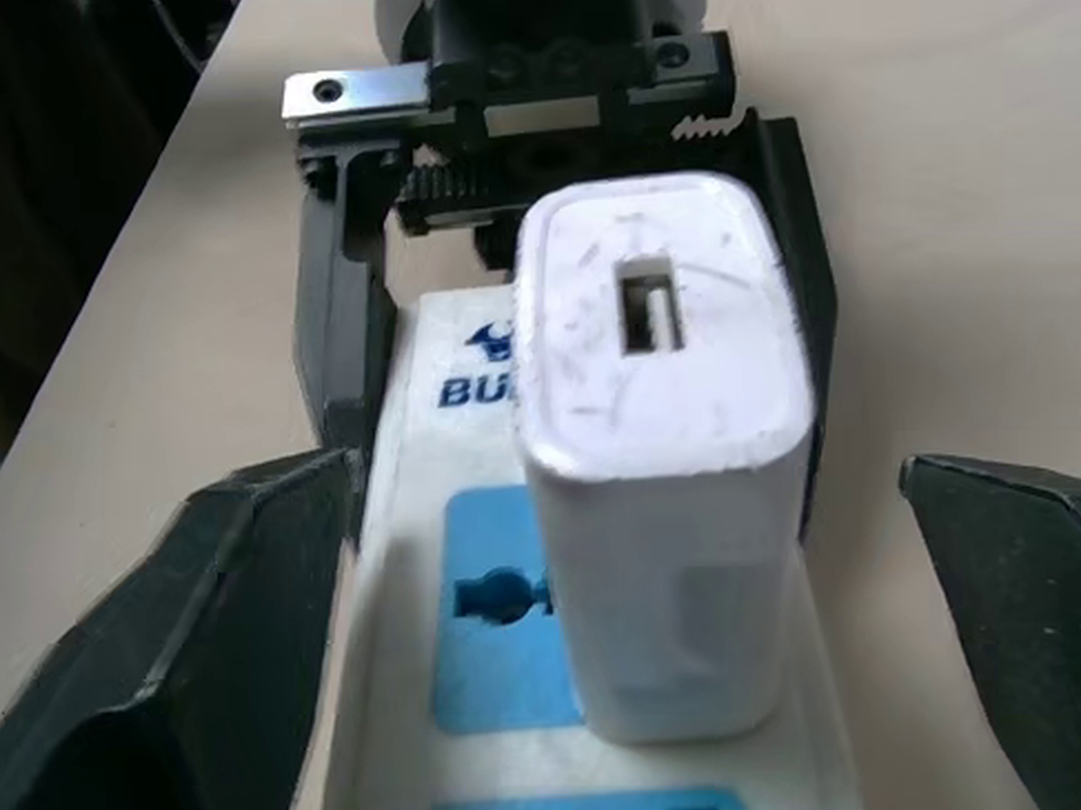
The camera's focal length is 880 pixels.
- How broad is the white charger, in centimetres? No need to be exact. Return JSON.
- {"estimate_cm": 2}
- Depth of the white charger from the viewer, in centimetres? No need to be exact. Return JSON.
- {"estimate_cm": 7}
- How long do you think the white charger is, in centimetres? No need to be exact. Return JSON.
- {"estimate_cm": 6}
